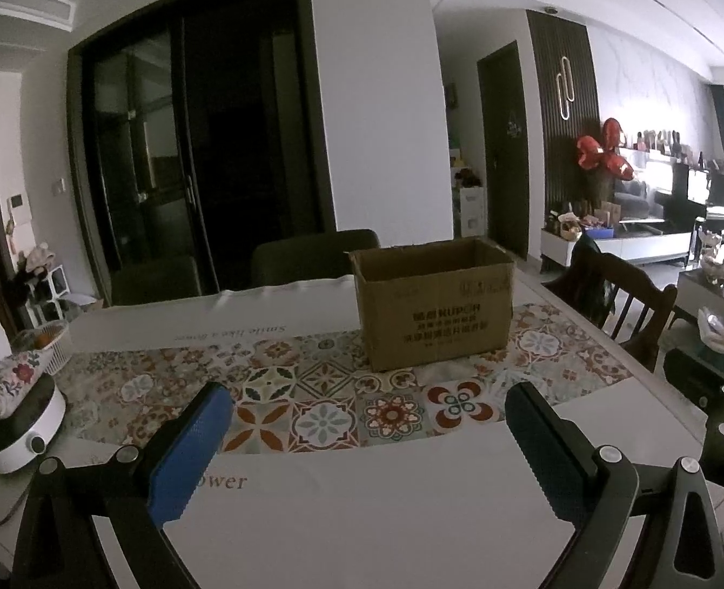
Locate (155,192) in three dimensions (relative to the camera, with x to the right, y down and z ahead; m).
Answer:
(-1.165, -0.565, 1.547)

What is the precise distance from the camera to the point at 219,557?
22.7 cm

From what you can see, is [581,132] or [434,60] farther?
[581,132]

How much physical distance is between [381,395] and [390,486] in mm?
155

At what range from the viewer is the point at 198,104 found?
4.589ft

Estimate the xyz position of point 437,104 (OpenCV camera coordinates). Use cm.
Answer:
(36.5, -91.9, 139.6)

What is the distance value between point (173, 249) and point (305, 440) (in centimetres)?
171.0

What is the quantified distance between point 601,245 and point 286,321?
2510 millimetres

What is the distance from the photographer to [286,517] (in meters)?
0.278

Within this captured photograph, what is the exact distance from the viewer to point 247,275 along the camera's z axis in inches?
71.75

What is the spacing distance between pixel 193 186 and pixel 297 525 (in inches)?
67.68

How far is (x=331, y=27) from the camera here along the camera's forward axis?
3.900ft

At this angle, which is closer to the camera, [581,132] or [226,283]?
[226,283]

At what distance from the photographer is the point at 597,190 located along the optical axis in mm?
2204

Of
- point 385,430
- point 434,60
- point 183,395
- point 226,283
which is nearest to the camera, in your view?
point 385,430

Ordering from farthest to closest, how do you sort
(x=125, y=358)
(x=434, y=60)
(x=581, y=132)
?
(x=581, y=132), (x=434, y=60), (x=125, y=358)

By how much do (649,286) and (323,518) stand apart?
73.7 cm

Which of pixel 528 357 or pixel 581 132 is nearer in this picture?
pixel 528 357

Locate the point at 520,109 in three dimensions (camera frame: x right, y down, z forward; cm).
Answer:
(141.3, -165.1, 239.5)

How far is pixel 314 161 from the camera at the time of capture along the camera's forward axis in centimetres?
149.0

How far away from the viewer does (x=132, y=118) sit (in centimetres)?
134.7

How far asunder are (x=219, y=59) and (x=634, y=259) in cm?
339.9

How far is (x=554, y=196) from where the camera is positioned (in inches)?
91.87
